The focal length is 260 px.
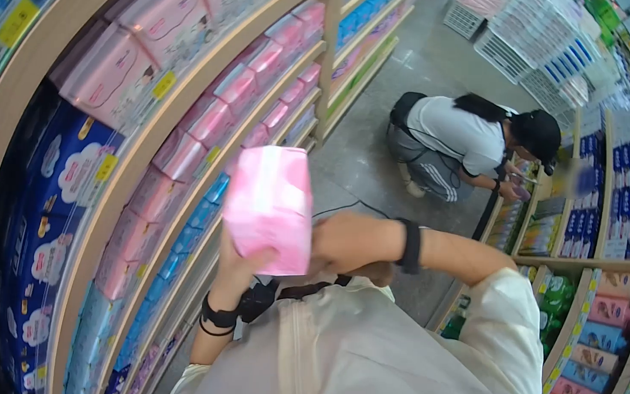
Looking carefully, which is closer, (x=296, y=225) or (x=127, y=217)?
(x=296, y=225)

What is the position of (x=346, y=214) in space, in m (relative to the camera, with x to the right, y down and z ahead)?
(0.043, 0.024, 0.355)

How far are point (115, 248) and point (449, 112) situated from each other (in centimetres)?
125.6

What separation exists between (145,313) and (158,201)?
1.455ft

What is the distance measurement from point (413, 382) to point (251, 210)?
0.632ft

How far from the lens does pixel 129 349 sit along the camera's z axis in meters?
0.618

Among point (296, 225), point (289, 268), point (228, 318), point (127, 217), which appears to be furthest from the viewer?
point (127, 217)

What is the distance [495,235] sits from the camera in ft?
4.099

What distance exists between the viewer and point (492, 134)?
85.1cm

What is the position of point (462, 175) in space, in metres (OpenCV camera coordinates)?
(0.687, -0.112, 1.083)

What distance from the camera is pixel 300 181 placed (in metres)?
0.230

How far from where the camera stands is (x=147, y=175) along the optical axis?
0.441m

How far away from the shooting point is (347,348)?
21.2 cm

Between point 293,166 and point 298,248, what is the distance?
0.241 feet

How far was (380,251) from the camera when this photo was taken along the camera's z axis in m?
0.306

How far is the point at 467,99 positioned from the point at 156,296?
56.16 inches

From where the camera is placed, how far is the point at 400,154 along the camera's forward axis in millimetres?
1363

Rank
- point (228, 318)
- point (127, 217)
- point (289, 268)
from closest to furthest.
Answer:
point (289, 268), point (228, 318), point (127, 217)

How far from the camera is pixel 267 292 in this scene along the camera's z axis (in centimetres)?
36.5

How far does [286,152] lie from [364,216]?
0.144 m

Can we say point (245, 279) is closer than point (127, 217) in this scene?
Yes

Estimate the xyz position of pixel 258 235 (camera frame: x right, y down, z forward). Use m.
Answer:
(-0.048, 0.032, 0.216)

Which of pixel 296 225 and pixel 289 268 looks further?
pixel 289 268
